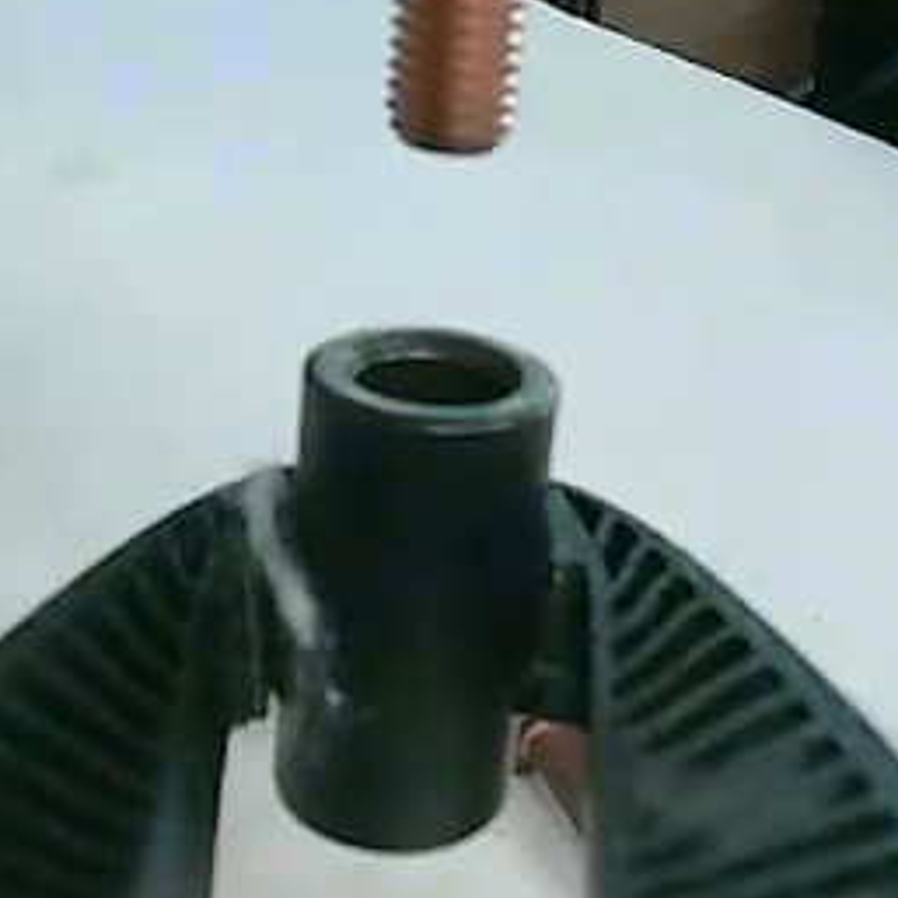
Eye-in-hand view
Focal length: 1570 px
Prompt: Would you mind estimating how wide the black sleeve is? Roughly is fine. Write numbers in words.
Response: two centimetres

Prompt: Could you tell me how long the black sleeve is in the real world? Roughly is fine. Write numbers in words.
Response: four centimetres

